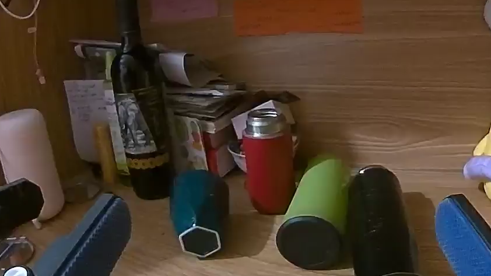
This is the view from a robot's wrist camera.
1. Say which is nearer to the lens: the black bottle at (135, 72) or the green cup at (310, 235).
green cup
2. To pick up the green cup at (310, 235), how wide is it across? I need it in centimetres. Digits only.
5.9
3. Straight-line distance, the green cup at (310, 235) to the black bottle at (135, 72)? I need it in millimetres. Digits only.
307
